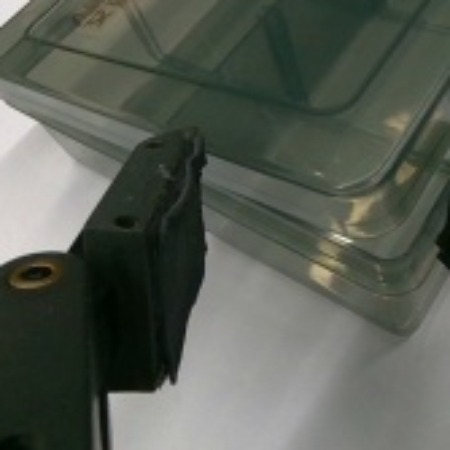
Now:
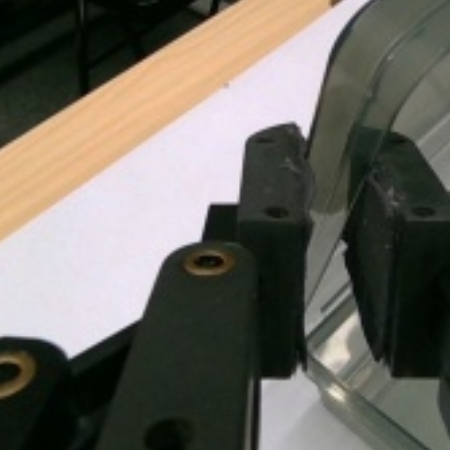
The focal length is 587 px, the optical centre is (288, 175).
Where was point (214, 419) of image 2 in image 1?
on the gripper
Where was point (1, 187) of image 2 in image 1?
out of view
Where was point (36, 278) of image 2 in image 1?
out of view
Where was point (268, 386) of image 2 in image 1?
[23, 158]
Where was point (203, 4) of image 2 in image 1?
out of view
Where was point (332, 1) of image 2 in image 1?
out of view
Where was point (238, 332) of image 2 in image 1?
on the gripper
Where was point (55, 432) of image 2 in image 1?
on the gripper
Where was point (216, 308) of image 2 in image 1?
on the gripper
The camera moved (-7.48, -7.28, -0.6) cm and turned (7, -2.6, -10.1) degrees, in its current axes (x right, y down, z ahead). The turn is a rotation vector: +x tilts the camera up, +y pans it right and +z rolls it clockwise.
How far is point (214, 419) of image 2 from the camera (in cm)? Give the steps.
In image 1: it moves with the camera, so can't triangulate
Estimated depth ≈ 5.2 cm
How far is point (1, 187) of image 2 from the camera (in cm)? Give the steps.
In image 1: out of view, so can't triangulate
Estimated depth ≈ 34.3 cm
